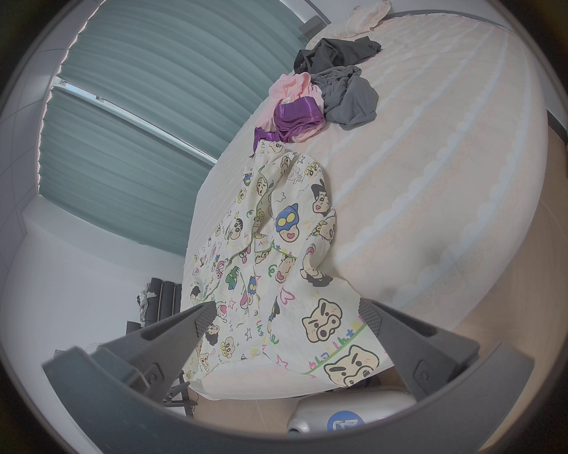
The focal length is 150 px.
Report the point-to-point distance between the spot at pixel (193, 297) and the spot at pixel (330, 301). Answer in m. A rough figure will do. about 0.4 m
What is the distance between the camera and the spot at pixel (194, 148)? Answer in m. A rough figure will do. about 1.3 m
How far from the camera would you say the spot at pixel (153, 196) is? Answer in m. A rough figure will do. about 1.5 m
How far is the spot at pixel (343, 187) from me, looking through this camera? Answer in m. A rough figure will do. about 0.2 m
